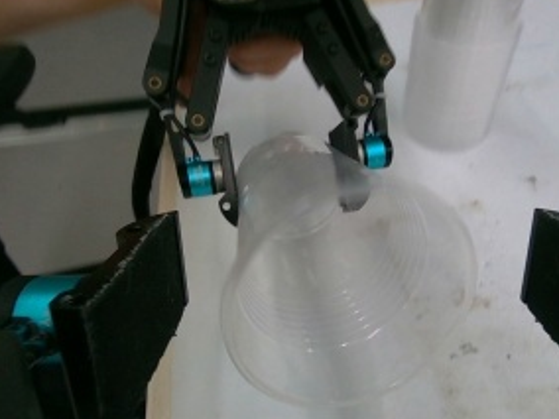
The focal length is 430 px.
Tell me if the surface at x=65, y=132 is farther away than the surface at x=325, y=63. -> yes
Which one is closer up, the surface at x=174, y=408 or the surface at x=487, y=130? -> the surface at x=174, y=408
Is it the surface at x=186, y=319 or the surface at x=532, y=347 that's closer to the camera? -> the surface at x=532, y=347
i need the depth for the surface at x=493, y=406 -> 20.5 cm
